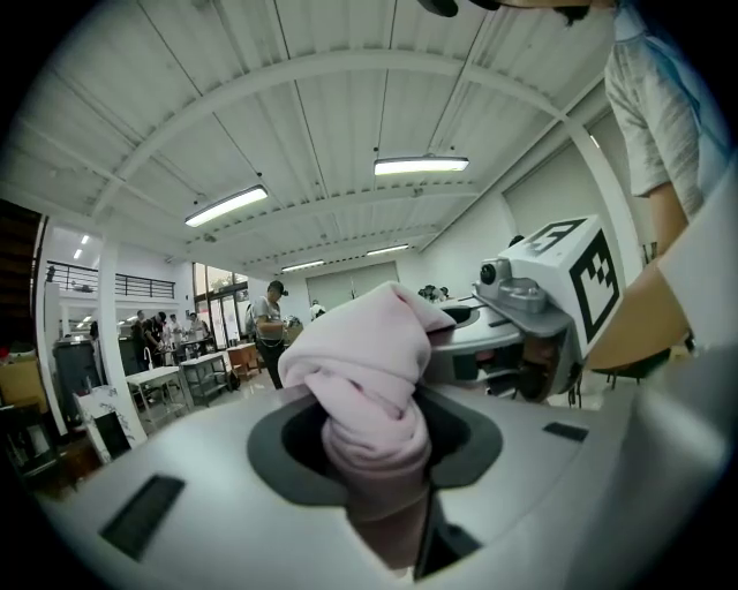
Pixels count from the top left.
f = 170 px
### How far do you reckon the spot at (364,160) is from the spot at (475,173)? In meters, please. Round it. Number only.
1.9

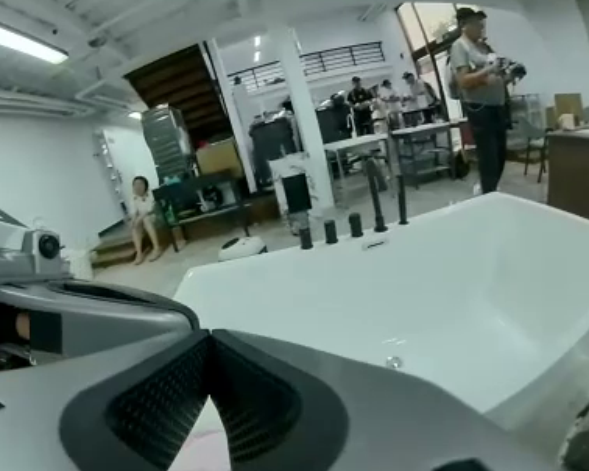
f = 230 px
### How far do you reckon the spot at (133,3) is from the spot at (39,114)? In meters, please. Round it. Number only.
2.1

